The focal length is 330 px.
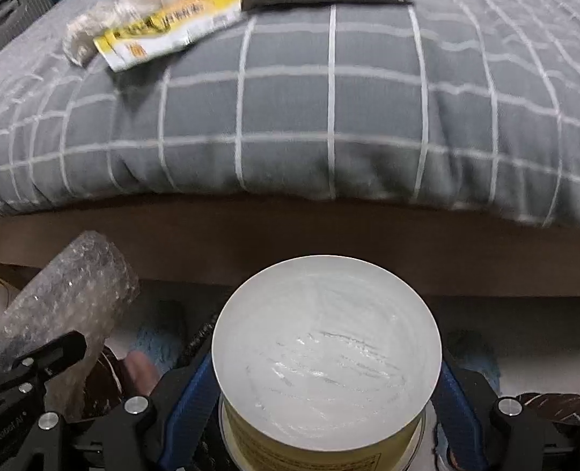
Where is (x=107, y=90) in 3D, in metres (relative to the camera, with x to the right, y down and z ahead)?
(-0.130, -0.102, 0.191)

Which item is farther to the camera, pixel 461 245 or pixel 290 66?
pixel 461 245

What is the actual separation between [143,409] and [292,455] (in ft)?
0.127

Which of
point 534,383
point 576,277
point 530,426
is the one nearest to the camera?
point 530,426

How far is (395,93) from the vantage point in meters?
0.153

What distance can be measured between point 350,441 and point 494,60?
210 mm

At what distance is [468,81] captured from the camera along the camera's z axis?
5.87 inches

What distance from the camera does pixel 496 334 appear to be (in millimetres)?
523

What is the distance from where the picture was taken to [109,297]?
0.193 metres

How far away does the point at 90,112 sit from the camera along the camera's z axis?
19.1cm

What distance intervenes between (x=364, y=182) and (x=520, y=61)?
0.449 ft

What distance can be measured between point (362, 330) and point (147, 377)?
0.537 metres

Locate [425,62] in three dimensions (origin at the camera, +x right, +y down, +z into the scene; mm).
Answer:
(71, -97, 153)

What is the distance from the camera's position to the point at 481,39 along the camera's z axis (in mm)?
159

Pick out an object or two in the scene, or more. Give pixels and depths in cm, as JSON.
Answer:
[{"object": "bed", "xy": [330, 121], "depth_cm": 15.7}]

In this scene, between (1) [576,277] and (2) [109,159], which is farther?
(1) [576,277]

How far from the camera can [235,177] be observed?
0.179 metres

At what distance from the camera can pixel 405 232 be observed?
0.812 ft
